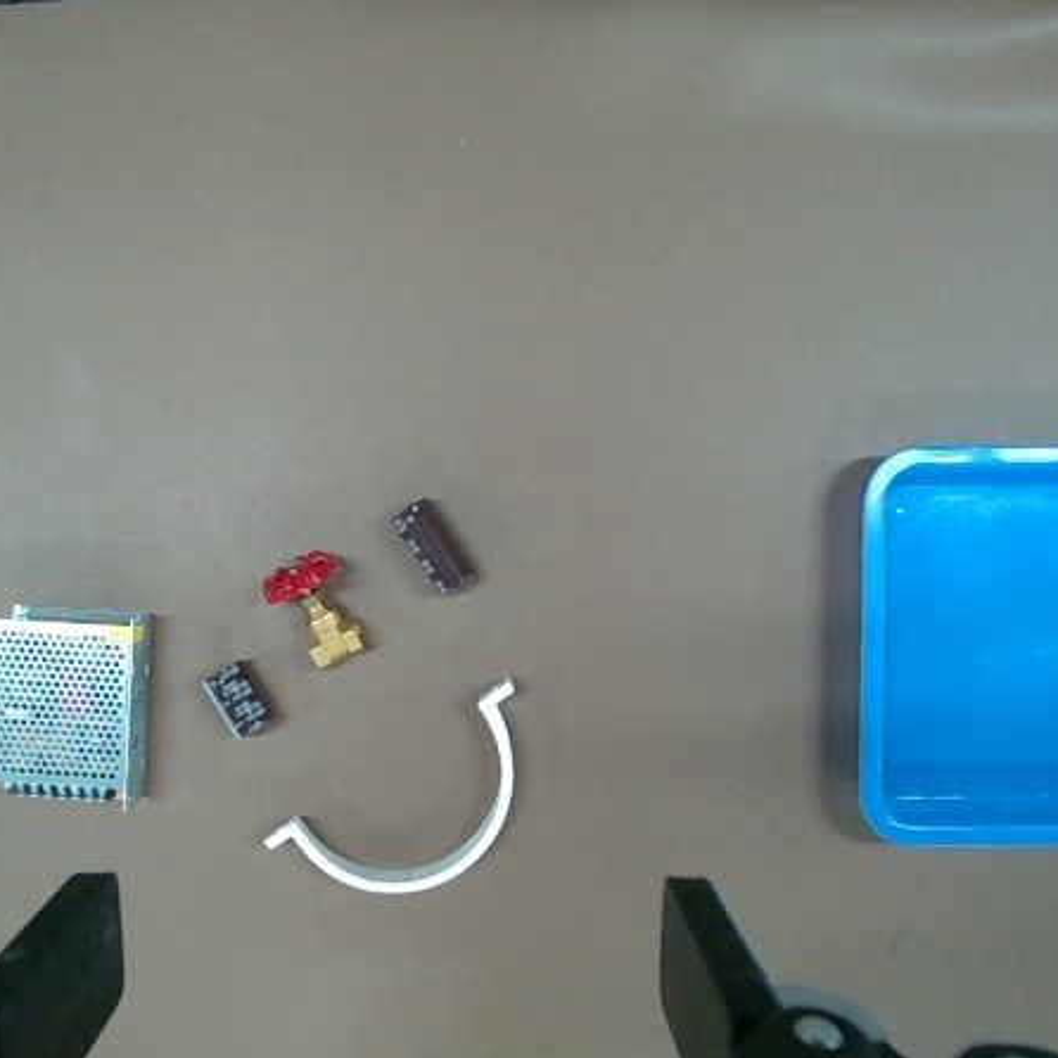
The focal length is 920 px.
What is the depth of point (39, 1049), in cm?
12.2
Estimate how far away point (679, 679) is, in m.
0.63
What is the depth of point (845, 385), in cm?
62.3
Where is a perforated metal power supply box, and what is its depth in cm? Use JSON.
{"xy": [65, 670], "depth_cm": 60.2}
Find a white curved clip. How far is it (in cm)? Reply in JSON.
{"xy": [349, 871], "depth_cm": 62.5}
